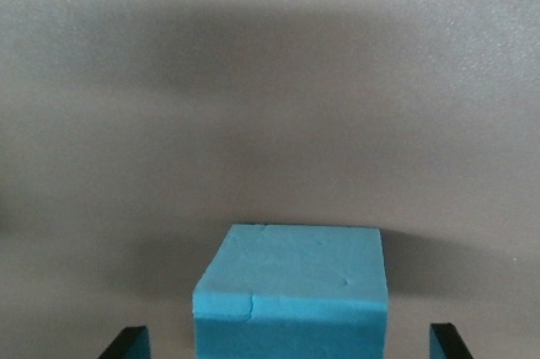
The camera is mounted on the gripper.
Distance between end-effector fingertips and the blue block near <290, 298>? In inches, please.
around 1 inch
